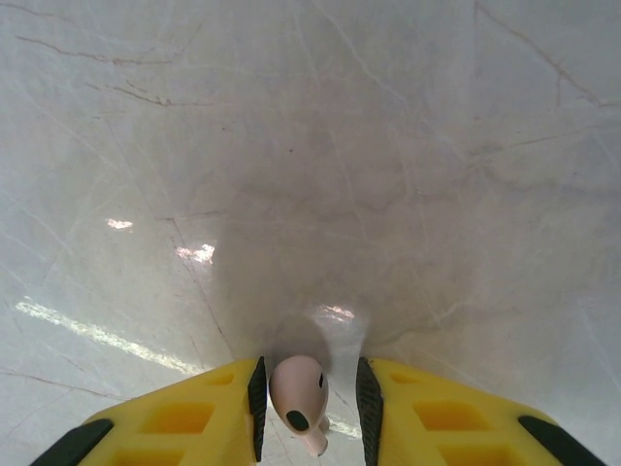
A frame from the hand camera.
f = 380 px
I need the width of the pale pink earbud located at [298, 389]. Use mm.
12 mm, roughly.
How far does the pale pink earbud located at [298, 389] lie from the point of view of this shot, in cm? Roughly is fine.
I'd say 9 cm.
